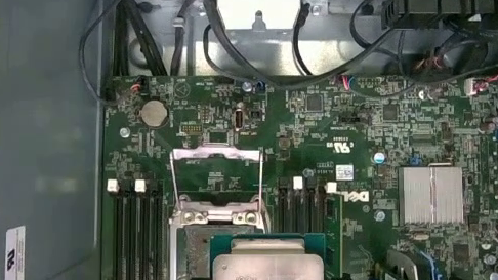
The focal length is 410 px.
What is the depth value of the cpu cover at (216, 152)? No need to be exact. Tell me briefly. The depth of the cpu cover at (216, 152) is 31 centimetres.
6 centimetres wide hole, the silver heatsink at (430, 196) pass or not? Yes.
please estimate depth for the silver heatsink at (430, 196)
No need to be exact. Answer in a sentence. The silver heatsink at (430, 196) has a depth from the camera of 30 centimetres.
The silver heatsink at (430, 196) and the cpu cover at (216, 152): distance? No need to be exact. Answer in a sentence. In the real scene, the silver heatsink at (430, 196) and the cpu cover at (216, 152) are separated by 16 centimetres, point to point.
